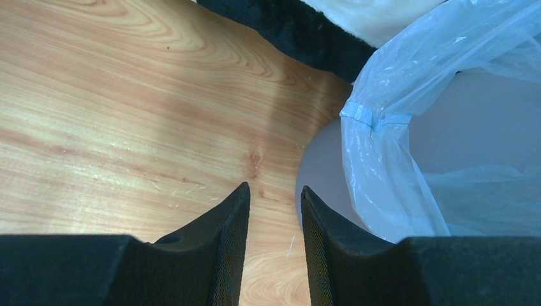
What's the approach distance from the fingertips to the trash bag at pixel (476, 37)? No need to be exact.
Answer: 9 centimeters.
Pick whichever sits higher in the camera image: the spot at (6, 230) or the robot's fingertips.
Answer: The robot's fingertips.
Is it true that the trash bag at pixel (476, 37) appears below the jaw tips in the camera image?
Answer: No.
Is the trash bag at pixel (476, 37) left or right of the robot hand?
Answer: Right.
